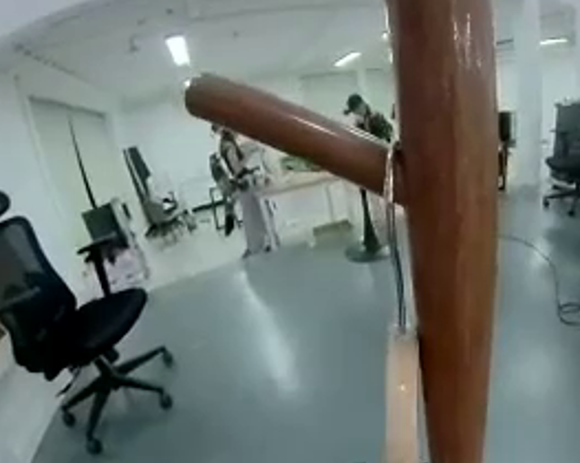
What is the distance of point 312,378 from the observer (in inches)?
62.61

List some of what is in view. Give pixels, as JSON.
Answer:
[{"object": "clothes hanger", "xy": [400, 395]}, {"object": "thin wire hook", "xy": [400, 285]}, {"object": "coat stand", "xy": [442, 62]}, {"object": "black office chair", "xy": [45, 318]}]

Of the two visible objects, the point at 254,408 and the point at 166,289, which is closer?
the point at 254,408

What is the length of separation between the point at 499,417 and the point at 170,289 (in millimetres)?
3220

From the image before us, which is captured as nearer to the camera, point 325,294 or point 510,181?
point 325,294

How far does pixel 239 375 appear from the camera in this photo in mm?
1778

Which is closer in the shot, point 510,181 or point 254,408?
point 254,408

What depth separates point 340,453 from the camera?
1104mm

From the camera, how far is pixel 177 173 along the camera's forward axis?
25.301ft

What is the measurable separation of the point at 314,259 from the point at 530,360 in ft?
7.282

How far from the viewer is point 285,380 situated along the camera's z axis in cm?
162.8

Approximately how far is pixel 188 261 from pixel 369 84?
6516 millimetres

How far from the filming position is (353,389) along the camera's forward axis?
1420mm

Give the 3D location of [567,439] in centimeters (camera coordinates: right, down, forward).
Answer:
(98.3, 74.4, 76.6)

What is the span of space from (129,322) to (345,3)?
4639 mm

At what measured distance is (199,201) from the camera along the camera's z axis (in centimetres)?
796.4

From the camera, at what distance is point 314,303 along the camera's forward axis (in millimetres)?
2348

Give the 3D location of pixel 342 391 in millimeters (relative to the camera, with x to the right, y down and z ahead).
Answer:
(222, 745, 1427)
